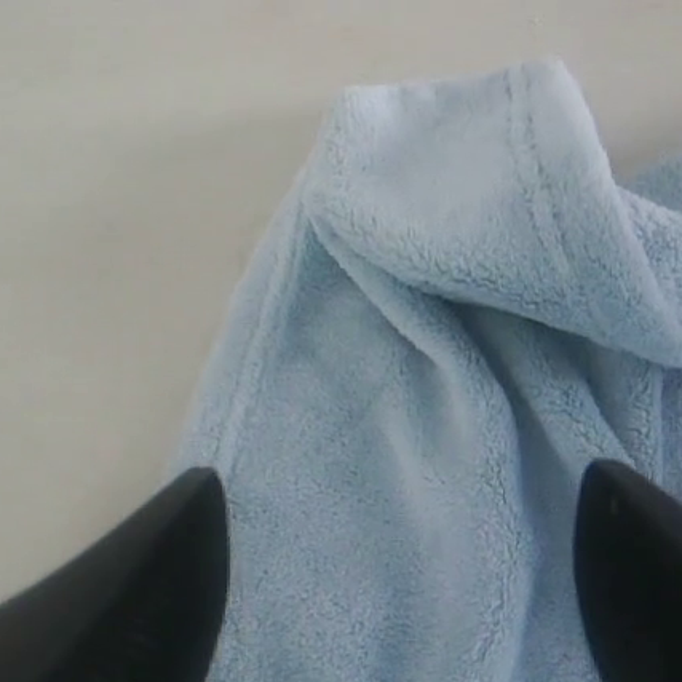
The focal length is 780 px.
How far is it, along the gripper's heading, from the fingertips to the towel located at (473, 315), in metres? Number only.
0.158
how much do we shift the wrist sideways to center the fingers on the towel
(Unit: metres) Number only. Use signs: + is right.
+0.023
